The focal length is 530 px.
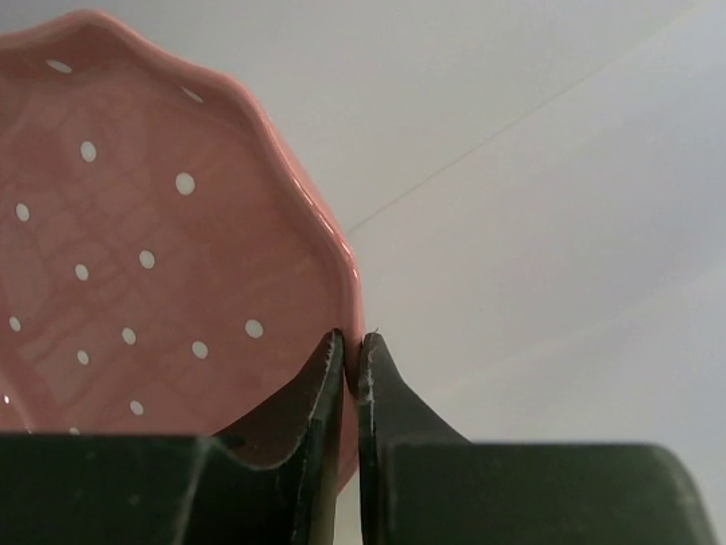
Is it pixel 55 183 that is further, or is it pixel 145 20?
pixel 145 20

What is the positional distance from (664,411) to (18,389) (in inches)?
21.47

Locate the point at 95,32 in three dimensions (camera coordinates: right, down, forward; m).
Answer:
(-0.084, -0.076, 0.169)

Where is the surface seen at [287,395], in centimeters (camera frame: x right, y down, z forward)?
(-1.4, 2.2, 9.5)

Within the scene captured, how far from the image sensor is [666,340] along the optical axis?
0.517 m

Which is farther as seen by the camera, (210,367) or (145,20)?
(145,20)

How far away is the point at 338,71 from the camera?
16.76 inches

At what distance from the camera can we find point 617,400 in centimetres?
53.9

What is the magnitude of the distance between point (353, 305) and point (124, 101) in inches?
4.34

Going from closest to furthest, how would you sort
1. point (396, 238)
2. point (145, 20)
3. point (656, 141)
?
1. point (145, 20)
2. point (656, 141)
3. point (396, 238)

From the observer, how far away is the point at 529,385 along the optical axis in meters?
0.587

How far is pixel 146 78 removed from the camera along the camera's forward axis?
178mm

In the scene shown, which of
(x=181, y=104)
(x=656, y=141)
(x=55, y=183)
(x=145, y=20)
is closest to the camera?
(x=181, y=104)

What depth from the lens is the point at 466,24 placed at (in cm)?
42.9

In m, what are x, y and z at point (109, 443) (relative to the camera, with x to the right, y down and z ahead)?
(-0.016, 0.011, 0.034)

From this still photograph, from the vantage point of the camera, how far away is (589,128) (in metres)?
0.560

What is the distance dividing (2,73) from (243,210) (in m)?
0.096

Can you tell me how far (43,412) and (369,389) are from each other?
180 millimetres

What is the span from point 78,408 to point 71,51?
13.3cm

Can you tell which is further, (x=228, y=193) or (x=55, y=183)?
(x=55, y=183)

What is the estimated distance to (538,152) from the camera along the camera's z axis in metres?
0.589

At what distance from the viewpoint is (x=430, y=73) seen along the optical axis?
1.547ft

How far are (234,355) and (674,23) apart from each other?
0.558 meters
